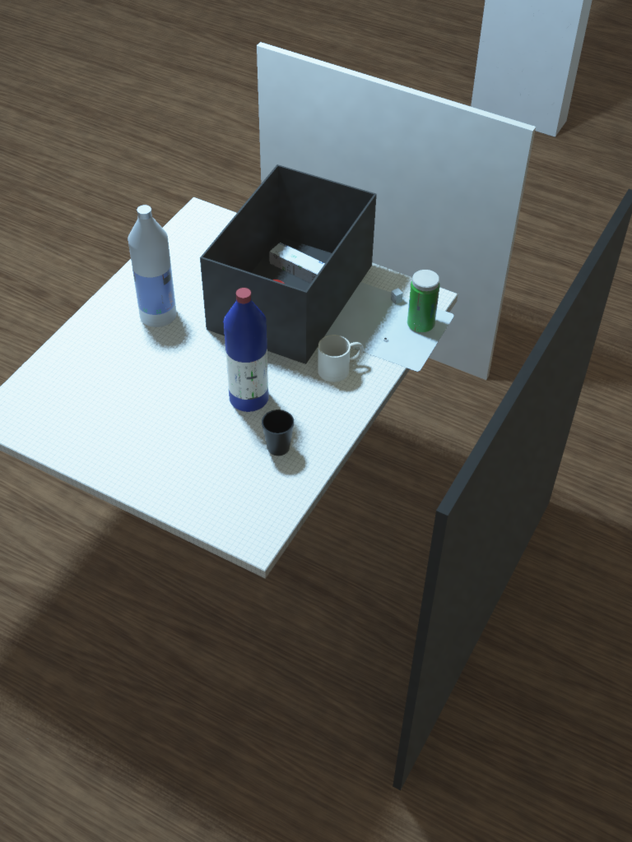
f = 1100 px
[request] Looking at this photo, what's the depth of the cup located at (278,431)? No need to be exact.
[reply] approx. 8 feet
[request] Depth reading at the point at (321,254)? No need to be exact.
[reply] approx. 9 feet
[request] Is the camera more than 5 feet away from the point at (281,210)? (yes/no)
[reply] yes
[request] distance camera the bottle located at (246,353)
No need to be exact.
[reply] approx. 7 feet
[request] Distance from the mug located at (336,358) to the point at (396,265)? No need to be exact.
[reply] approx. 3 feet
